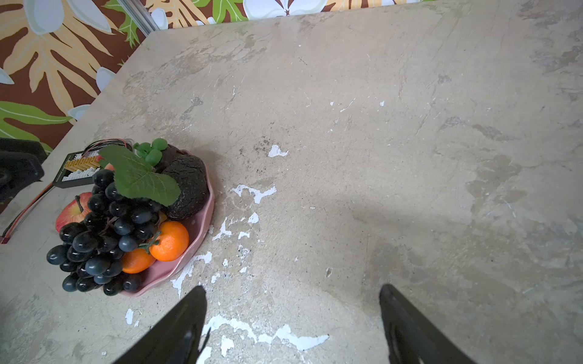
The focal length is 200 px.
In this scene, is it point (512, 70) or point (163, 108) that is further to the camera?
point (163, 108)

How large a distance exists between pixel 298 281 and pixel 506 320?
17.8 centimetres

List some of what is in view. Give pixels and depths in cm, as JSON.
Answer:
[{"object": "pink fruit bowl", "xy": [201, 217], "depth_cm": 27.7}, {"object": "bumpy avocado", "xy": [189, 186], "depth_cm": 24.8}]

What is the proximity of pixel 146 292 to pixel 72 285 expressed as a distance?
75mm

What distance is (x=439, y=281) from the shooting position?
19.0cm

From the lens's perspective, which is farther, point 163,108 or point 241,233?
point 163,108

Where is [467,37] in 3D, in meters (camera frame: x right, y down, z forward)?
(0.262, -0.199, 0.302)

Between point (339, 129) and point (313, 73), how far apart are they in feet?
0.414

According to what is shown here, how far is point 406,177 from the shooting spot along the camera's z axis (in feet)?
0.781

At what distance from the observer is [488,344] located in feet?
0.542

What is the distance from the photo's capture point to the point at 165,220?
0.800ft

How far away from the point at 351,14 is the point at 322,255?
0.425 meters

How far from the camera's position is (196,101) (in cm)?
41.0

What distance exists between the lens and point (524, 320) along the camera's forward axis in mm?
165

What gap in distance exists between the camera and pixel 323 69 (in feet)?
1.155

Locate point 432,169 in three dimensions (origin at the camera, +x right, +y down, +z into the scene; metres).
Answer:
(0.162, -0.013, 0.234)

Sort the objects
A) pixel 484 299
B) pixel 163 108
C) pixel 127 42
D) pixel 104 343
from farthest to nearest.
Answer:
pixel 127 42
pixel 163 108
pixel 104 343
pixel 484 299

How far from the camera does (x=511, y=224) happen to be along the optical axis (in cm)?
19.4
